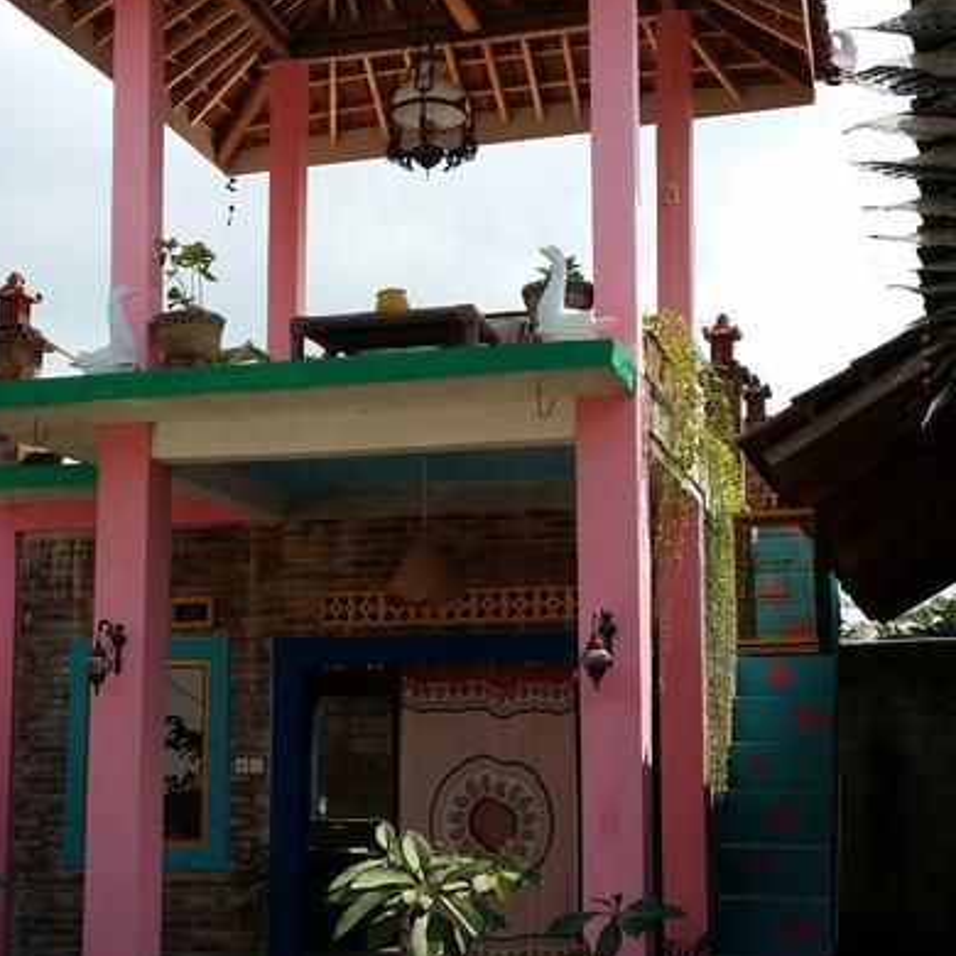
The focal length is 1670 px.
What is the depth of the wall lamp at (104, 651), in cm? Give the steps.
Edge pixels: (115, 620), (97, 694)
Real size ≈ 39.3 cm
Size in pixels = √((115 - 97)² + (694 - 620)²) = 76 px
Distance from the camera = focal length · real size / size in pixels = 1670 · 39.3 / 76 = 863.6 cm
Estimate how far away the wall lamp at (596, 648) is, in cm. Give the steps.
Edge pixels: (612, 613), (590, 682)
Real size ≈ 33.9 cm
Size in pixels = √((612 - 590)² + (682 - 613)²) = 72 px
Distance from the camera = focal length · real size / size in pixels = 1670 · 33.9 / 72 = 786.3 cm
